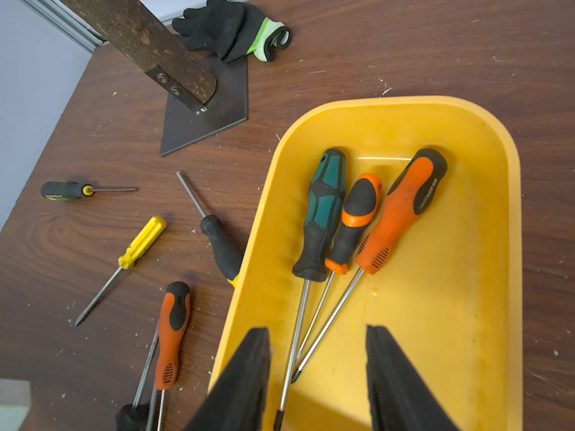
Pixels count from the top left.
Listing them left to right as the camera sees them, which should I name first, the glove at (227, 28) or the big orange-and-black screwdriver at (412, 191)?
The glove

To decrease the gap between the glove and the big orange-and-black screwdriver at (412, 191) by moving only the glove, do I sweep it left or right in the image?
Right

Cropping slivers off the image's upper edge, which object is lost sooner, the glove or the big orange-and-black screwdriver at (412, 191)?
The glove

